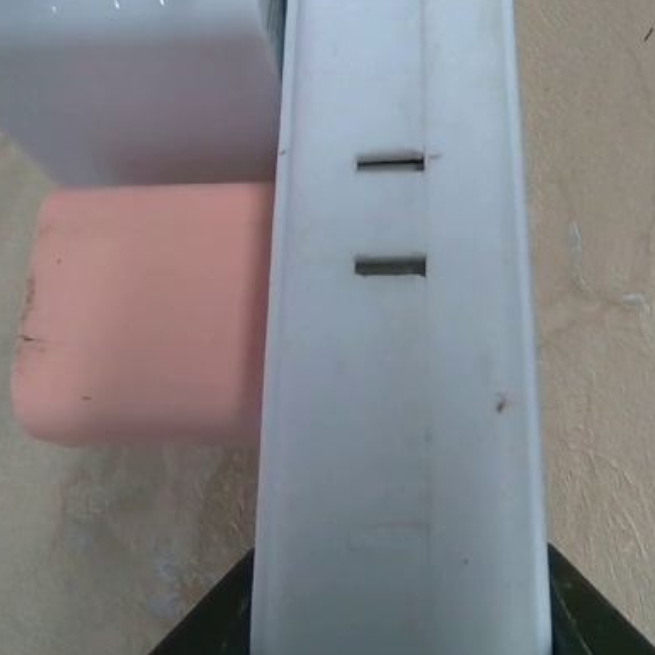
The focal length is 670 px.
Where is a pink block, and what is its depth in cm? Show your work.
Position in the image: (143, 322)
Edges: (142, 187), (142, 443)
Size in pixels = 443 - 187 = 256 px
Real size ≈ 4.1 cm
Depth = focal length * real size / size in pixels = 670 * 4.1 / 256 = 10.7 cm
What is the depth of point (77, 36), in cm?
9.2
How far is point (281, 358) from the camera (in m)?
0.08
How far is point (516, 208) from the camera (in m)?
0.08
